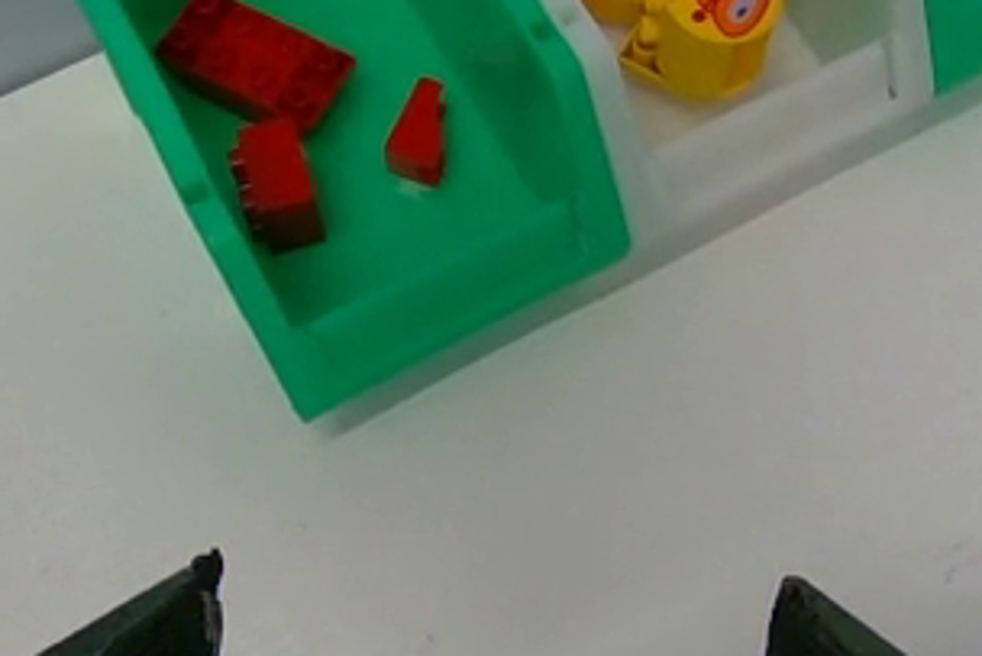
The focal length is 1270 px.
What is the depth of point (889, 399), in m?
0.428
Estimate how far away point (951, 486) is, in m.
0.419
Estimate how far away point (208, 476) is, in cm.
41.3
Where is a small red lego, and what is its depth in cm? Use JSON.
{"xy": [418, 147], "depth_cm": 43.3}
